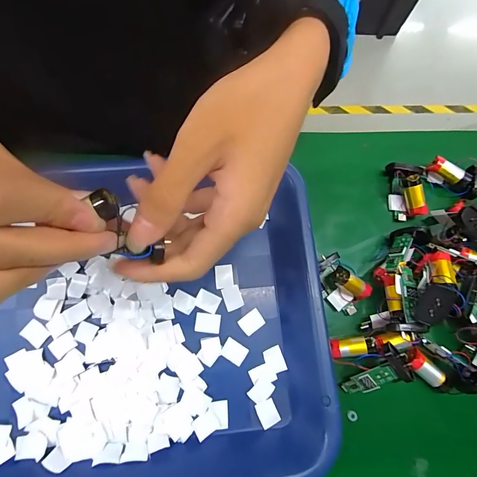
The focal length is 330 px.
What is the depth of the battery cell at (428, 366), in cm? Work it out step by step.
Opposite edges: (408, 352), (442, 385)
Actual size ≈ 3.9 cm
Apparent size = √((442 - 408)² + (385 - 352)²) = 47 px
Distance = focal length × actual size / apparent size = 330 × 3.9 / 47 = 27.4 cm
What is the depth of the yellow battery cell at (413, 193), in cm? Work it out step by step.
Opposite edges: (409, 175), (419, 215)
Actual size ≈ 3.8 cm
Apparent size = √((419 - 409)² + (215 - 175)²) = 41 px
Distance = focal length × actual size / apparent size = 330 × 3.8 / 41 = 30.6 cm
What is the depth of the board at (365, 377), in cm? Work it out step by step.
Opposite edges: (342, 390), (394, 371)
Actual size ≈ 4.3 cm
Apparent size = √((394 - 342)² + (390 - 371)²) = 55 px
Distance = focal length × actual size / apparent size = 330 × 4.3 / 55 = 25.8 cm
